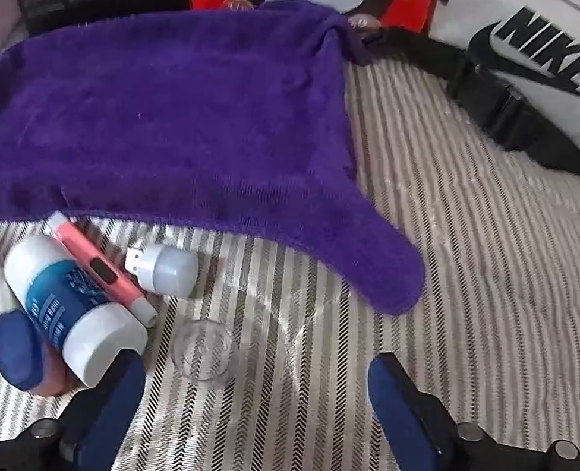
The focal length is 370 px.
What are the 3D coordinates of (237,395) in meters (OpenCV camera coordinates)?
(-0.021, 0.067, 0.141)

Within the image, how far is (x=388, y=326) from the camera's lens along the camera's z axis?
161mm

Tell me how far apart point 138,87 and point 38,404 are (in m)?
0.239

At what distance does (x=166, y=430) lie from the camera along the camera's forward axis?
13.0cm

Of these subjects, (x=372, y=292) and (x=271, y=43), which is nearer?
(x=372, y=292)

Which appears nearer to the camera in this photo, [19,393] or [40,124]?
[19,393]

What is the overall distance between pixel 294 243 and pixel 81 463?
0.138 meters

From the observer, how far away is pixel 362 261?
161mm

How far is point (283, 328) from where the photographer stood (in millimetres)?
159

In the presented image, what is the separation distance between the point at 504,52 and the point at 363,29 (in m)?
0.132

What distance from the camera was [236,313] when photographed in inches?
6.39

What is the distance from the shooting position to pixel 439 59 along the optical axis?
0.939ft

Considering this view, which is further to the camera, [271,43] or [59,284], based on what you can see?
[271,43]

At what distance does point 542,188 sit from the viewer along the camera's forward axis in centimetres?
22.5

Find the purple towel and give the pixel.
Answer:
(160,125)

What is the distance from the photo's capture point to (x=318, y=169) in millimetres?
164

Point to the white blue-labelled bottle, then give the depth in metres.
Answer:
[73,309], 0.123 metres

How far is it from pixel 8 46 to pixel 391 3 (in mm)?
437

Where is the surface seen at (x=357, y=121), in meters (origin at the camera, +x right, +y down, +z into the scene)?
(0.048, -0.080, 0.246)

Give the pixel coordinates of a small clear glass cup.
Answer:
(205, 350)
